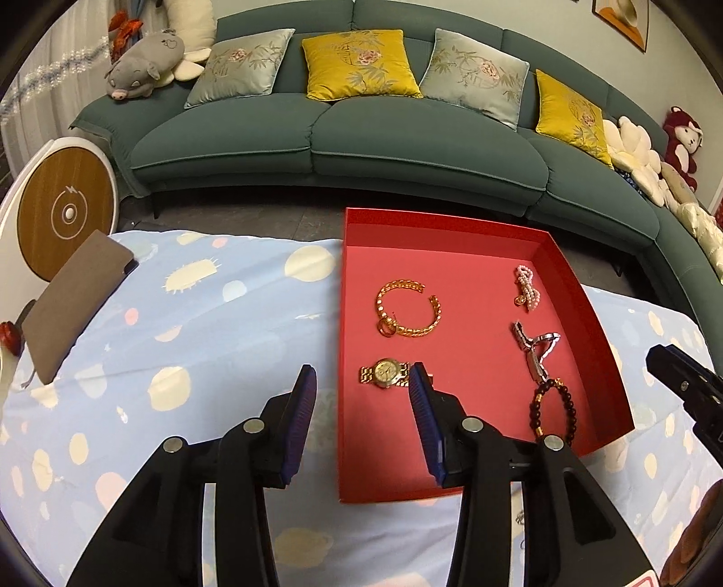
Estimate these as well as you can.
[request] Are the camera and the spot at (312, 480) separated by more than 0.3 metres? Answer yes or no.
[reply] no
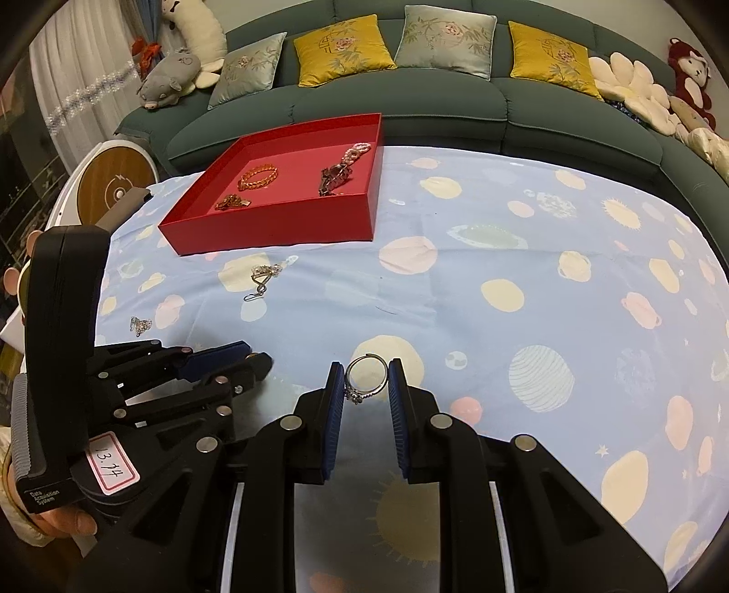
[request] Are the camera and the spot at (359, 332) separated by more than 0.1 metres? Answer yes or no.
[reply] yes
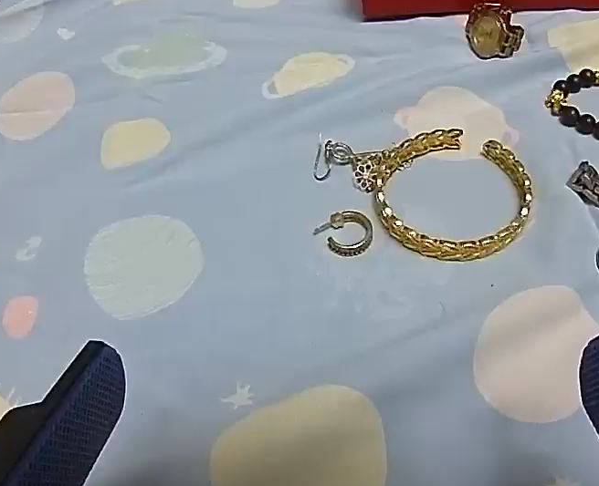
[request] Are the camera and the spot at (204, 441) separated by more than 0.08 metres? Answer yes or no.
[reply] yes
